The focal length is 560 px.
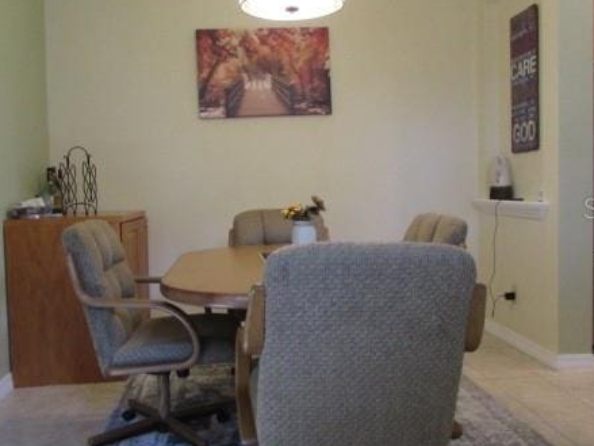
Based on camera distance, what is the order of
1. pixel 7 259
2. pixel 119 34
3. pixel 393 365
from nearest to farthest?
pixel 393 365 → pixel 7 259 → pixel 119 34

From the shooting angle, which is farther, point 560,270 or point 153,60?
point 153,60

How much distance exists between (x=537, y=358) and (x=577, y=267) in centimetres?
59

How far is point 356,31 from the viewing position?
3.89 metres

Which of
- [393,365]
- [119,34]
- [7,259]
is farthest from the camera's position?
[119,34]

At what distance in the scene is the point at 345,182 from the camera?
13.0 feet

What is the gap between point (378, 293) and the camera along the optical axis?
49.0 inches

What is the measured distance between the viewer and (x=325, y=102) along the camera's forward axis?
12.7 ft

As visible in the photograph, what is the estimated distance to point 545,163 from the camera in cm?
320

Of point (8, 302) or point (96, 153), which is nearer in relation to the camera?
point (8, 302)

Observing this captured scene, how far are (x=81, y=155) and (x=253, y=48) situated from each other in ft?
4.52

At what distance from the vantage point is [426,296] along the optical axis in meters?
1.27

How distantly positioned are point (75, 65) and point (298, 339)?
10.2 ft

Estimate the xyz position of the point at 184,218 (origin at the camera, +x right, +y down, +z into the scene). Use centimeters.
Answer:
(-78, -3, 383)

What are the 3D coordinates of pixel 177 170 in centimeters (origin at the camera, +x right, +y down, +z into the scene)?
(-82, -36, 380)

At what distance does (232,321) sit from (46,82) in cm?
232

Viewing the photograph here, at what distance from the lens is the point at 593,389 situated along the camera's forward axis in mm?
2854

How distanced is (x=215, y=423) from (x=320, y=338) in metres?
1.43

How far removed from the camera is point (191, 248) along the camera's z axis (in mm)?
3857

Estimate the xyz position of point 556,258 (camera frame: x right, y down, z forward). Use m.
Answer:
(1.42, 0.19, 3.11)

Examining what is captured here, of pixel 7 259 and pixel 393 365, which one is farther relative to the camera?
pixel 7 259

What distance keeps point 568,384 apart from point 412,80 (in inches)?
86.0

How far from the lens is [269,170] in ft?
12.7
